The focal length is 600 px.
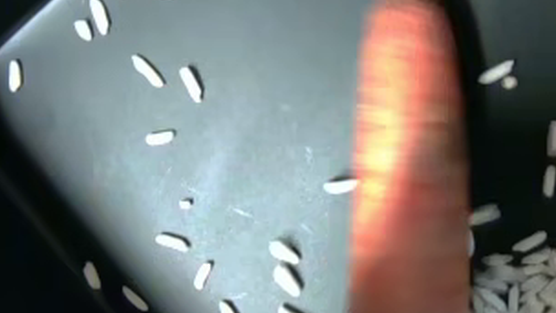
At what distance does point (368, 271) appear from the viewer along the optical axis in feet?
0.350

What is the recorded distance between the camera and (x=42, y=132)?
0.134 metres

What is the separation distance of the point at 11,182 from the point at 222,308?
2.05 inches

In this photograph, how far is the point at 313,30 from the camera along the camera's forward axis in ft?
0.370

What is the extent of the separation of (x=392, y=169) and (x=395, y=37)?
24mm

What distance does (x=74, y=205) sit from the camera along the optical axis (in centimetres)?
13.5

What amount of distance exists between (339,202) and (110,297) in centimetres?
5.6

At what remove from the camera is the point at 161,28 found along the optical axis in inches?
4.79

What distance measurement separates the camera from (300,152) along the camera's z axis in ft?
0.388

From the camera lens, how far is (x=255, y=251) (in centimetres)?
12.6

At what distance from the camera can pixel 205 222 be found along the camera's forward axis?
0.418 feet

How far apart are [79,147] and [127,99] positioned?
1.5 centimetres

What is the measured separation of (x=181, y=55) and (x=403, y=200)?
52 millimetres

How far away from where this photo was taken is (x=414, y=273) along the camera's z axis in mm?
103

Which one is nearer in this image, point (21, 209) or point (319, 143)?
point (319, 143)

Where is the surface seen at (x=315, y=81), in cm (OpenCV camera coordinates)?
(0.8, -1.4, 11.5)

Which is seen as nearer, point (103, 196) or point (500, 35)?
point (500, 35)

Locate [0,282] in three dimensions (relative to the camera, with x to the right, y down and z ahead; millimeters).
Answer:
(-52, 25, 125)

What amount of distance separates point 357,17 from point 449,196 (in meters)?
0.037

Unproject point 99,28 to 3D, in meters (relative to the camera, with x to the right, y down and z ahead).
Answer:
(-0.034, -0.025, 0.125)
